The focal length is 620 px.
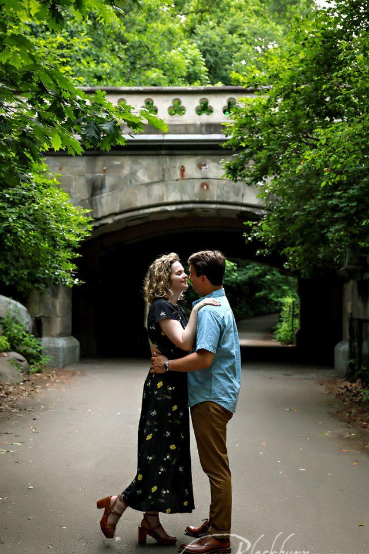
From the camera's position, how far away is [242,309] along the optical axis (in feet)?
135

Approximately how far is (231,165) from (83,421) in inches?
177

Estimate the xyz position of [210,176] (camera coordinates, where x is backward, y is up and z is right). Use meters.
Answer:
(-13.04, 2.11, 0.55)

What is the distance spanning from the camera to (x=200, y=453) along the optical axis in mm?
3473

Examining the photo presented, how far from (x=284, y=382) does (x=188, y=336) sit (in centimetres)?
832

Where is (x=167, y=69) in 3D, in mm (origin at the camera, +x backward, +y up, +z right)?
(-21842, 7277, -598)

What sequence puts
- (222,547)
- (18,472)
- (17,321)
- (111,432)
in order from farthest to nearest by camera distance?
(17,321)
(111,432)
(18,472)
(222,547)

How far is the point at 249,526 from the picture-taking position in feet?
12.9

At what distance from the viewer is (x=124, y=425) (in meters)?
7.22

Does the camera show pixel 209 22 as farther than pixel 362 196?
Yes

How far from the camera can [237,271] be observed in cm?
3379

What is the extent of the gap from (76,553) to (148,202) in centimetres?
1008

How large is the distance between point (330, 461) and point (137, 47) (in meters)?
19.4

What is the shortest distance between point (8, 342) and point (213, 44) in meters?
18.7

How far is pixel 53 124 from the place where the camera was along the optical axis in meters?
5.40

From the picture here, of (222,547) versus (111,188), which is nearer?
(222,547)

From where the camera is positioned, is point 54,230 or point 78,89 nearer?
point 78,89

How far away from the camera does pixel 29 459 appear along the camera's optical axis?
5.53 meters

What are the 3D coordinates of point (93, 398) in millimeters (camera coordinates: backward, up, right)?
(-9200, -1798, -1348)

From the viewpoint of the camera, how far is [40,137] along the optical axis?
5.15m

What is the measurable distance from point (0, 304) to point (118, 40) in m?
14.1

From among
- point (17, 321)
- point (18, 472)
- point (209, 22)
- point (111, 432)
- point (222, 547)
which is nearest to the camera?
point (222, 547)

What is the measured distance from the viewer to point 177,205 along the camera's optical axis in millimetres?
13147
